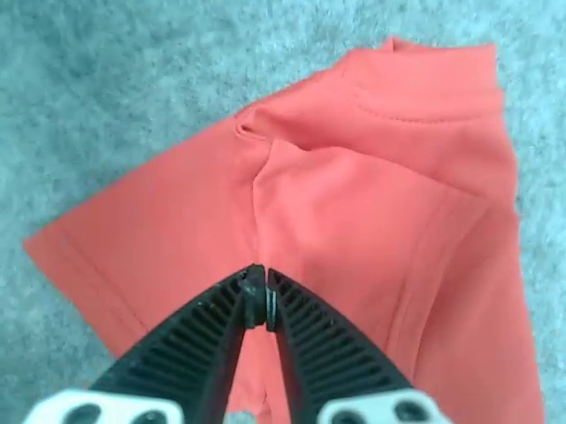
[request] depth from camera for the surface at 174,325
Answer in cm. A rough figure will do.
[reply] 10 cm.
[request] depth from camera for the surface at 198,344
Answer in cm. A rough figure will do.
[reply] 9 cm.
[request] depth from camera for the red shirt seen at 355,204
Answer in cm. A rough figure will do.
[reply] 17 cm.
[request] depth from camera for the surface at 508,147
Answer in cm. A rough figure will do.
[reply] 18 cm.
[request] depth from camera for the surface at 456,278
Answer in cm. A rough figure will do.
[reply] 18 cm.
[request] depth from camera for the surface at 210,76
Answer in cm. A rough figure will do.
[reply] 17 cm.
